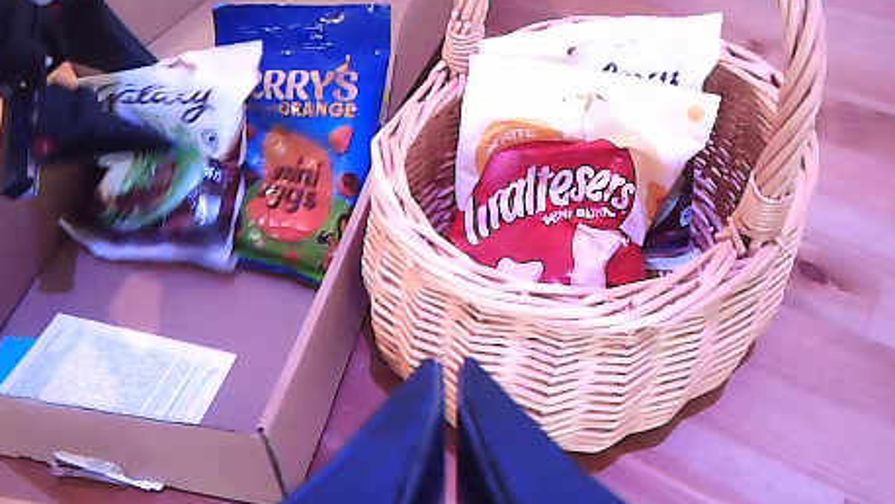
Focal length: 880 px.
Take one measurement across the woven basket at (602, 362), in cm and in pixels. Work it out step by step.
Real size ≈ 18.2 cm
Opposite edges: (445, 60), (803, 221)
Apparent size = sqrt((803 - 445)^2 + (221 - 60)^2) = 393 px
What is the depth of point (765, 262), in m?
0.351
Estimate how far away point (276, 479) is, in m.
0.385
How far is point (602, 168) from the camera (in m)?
0.431
